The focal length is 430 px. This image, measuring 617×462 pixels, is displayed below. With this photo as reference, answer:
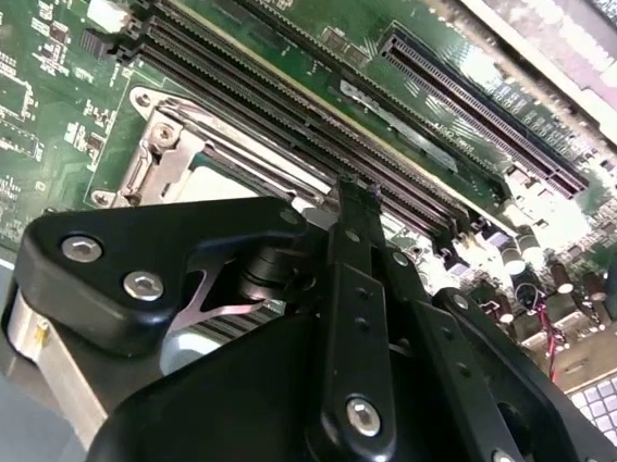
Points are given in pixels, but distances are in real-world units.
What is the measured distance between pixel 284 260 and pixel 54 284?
2.04 inches

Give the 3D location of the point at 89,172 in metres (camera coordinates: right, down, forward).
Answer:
(-0.091, -0.025, 0.181)

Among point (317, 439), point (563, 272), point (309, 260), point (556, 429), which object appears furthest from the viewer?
point (563, 272)

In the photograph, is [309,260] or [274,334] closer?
[274,334]

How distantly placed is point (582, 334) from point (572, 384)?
0.075ft

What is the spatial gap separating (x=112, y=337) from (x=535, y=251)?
161 mm

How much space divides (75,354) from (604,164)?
173 millimetres

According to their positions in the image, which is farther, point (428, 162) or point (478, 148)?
point (478, 148)

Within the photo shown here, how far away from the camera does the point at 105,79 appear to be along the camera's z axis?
0.508 ft

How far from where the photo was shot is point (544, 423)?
85mm

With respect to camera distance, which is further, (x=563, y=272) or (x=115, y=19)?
(x=563, y=272)

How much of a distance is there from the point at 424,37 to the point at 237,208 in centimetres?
8.1

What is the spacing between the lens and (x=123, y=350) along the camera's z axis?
7.1cm

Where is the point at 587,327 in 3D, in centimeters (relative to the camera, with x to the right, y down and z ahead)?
(12.3, 4.3, 18.7)

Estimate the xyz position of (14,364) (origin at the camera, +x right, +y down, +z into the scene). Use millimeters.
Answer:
(-55, 25, 81)

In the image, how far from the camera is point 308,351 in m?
0.08

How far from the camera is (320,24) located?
0.442 ft

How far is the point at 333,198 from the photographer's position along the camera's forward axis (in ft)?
0.49

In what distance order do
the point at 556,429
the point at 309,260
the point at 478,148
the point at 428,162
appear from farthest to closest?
the point at 478,148
the point at 428,162
the point at 309,260
the point at 556,429

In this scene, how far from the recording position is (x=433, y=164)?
0.436 ft

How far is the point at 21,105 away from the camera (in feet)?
0.54

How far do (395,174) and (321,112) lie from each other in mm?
36

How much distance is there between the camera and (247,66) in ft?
0.48
